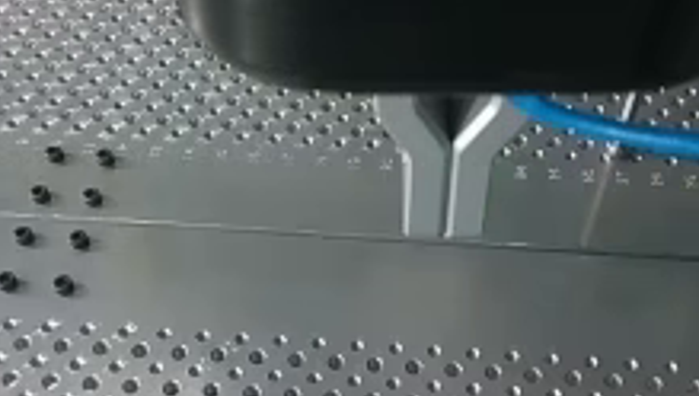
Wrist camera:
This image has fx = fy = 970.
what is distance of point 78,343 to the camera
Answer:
502 millimetres.
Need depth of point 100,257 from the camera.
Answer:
536 millimetres.
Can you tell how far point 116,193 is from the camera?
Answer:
564 millimetres.
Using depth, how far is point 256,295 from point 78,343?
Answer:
94 millimetres.
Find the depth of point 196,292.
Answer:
522 millimetres.
